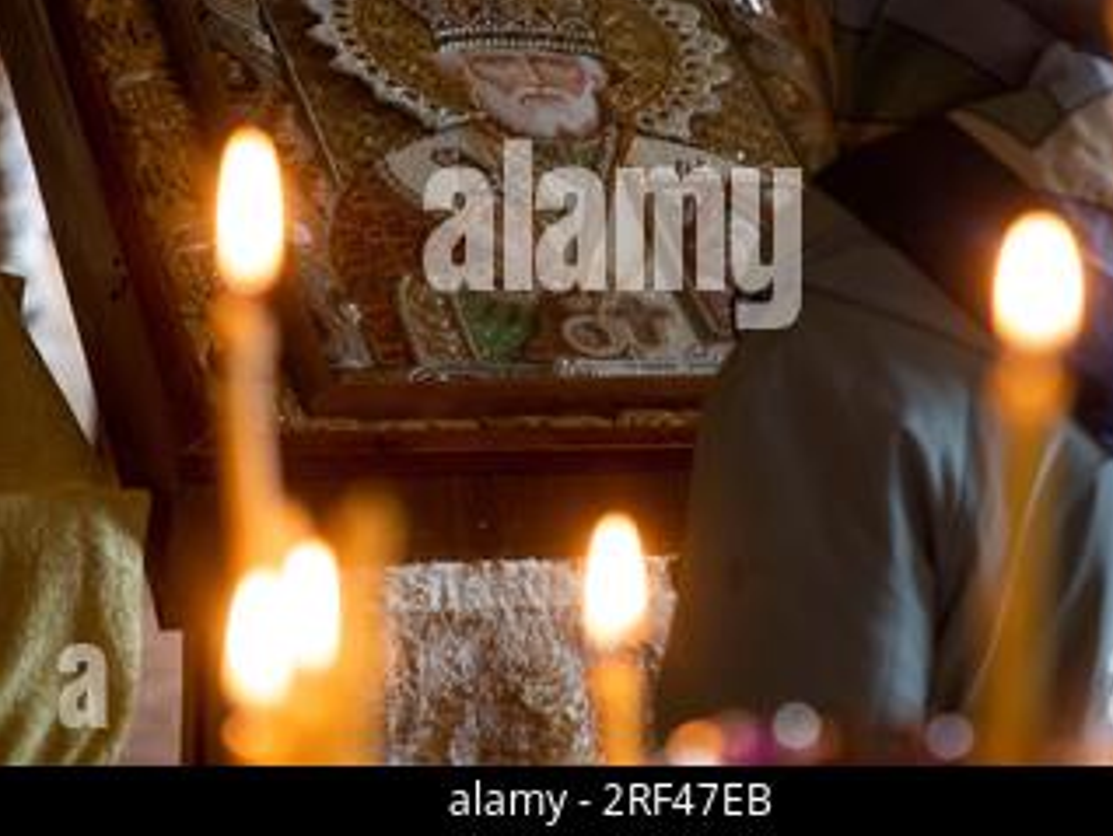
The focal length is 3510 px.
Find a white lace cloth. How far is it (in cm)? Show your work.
Pixel: (498, 662)
Opposite edges: (390, 694), (670, 613)
Size in the image = sqrt((670 - 390)^2 + (694 - 613)^2) = 291 px
True size ≈ 21.3 cm
Distance = focal length * true size / size in the image = 3510 * 21.3 / 291 = 256.9 cm
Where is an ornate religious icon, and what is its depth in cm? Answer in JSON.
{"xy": [383, 96], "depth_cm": 270.8}
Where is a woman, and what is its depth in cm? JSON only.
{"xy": [911, 341], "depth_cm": 193.0}
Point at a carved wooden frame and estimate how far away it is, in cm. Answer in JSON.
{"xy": [166, 148], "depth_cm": 256.4}
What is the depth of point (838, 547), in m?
1.921
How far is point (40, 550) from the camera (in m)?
2.411
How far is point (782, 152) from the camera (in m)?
2.767
